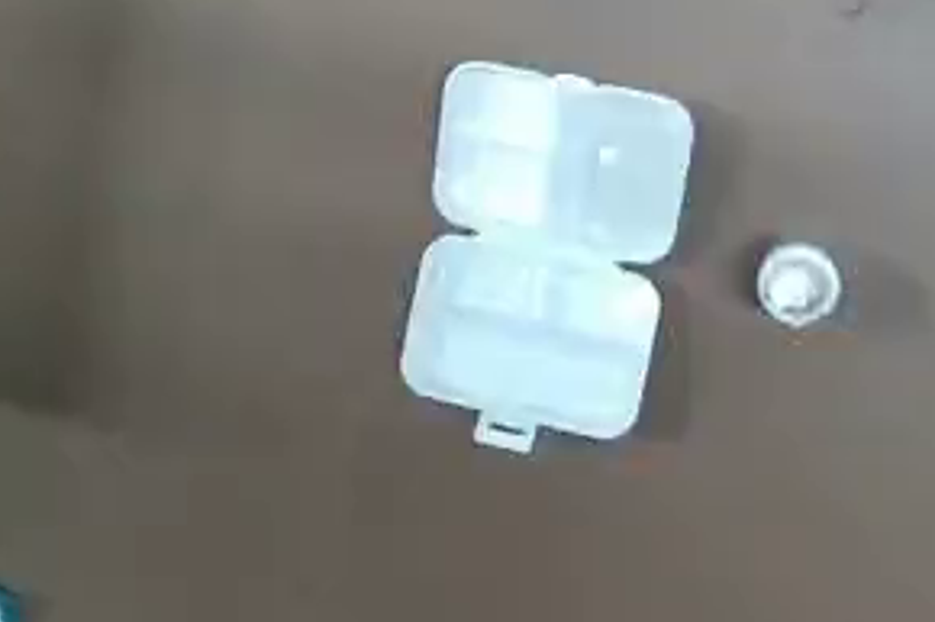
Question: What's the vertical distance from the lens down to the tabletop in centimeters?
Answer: Approx. 55.3 centimetres

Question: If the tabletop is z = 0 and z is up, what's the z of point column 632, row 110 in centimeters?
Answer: Approx. 2.6 centimetres

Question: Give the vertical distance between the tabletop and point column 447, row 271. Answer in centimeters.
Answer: Approx. 1.6 centimetres

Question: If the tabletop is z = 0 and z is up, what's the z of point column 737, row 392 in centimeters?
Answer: Approx. 0.0 centimetres

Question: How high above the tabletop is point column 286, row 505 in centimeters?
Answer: Approx. 0.0 centimetres

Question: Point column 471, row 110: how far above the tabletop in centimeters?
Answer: Approx. 1.9 centimetres

